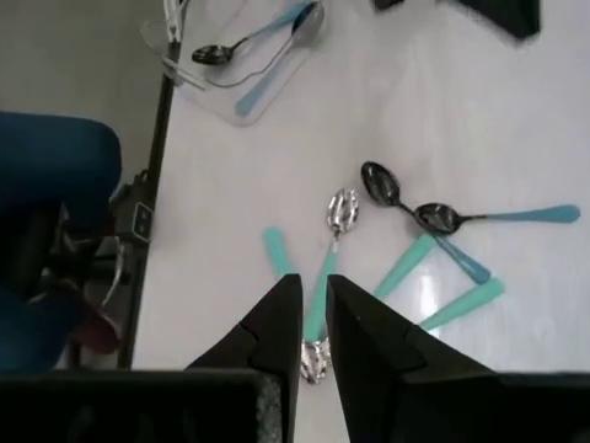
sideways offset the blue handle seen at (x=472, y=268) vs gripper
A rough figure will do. Probably 23 cm to the right.
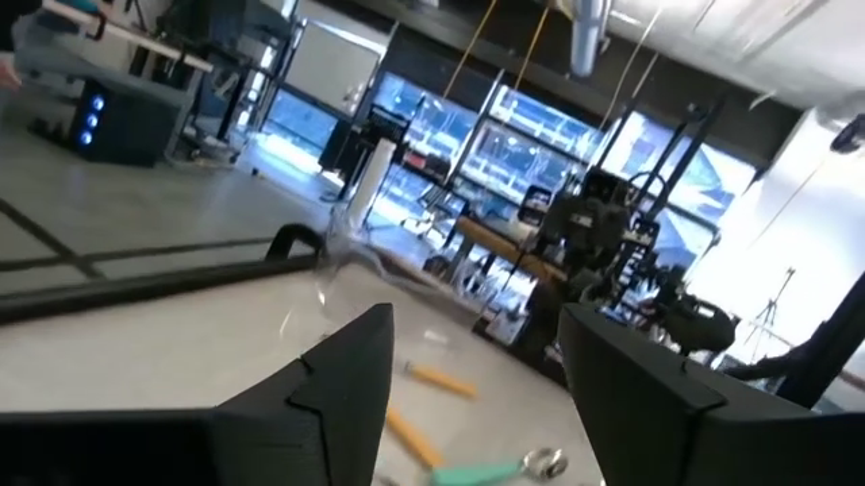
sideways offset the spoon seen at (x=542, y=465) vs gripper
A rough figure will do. Probably 10 cm to the right.
